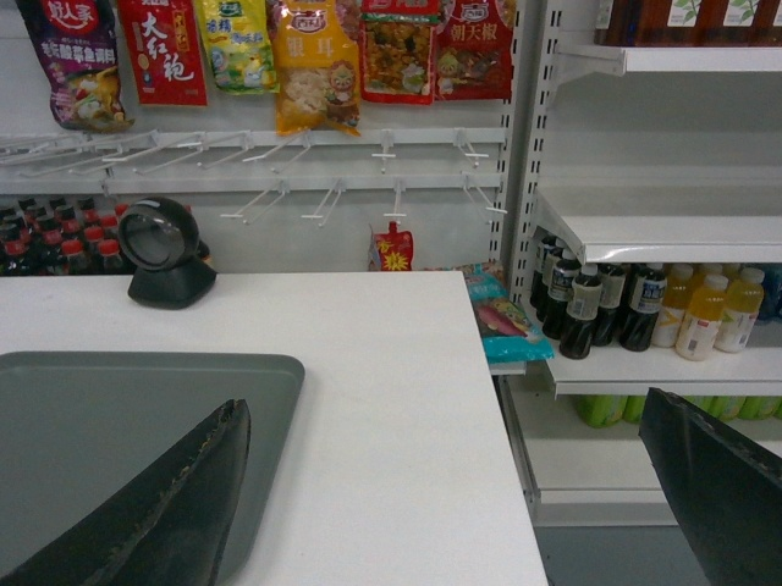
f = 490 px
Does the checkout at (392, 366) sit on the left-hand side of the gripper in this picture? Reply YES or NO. YES
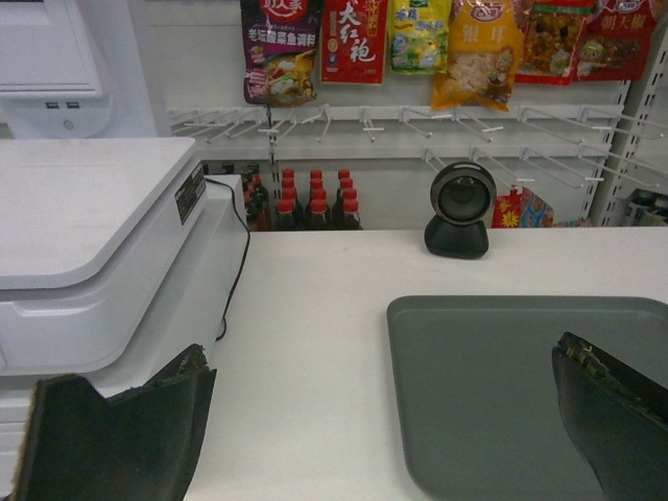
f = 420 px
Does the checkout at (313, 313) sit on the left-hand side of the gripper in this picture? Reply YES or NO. YES
